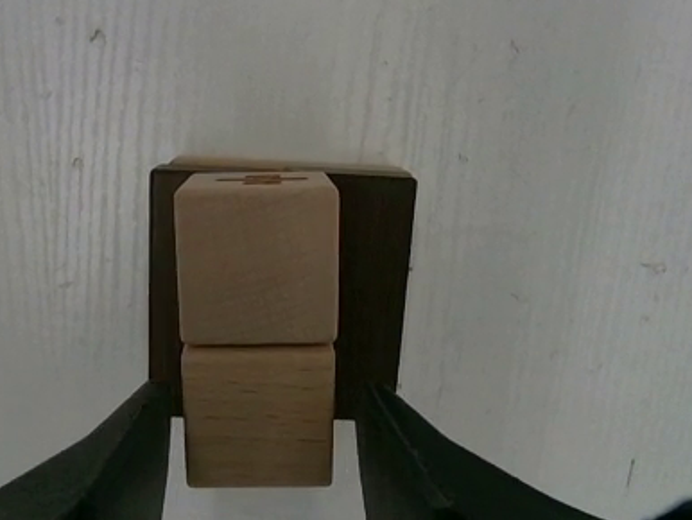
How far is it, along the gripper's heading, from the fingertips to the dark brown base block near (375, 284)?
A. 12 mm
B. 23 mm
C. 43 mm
B. 23 mm
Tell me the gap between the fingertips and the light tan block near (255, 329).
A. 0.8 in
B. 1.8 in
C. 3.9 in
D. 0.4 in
A. 0.8 in
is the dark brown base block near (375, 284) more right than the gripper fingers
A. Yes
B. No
A. Yes
